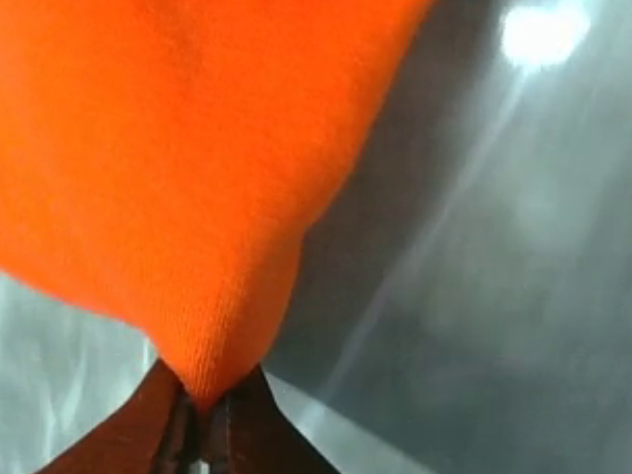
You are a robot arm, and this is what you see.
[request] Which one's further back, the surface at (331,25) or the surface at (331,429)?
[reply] surface at (331,429)
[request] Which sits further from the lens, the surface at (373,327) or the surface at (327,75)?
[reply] surface at (373,327)
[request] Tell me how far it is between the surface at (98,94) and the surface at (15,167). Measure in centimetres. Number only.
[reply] 3.5
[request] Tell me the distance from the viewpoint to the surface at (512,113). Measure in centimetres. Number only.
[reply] 10.4
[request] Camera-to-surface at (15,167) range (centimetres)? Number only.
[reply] 14.7
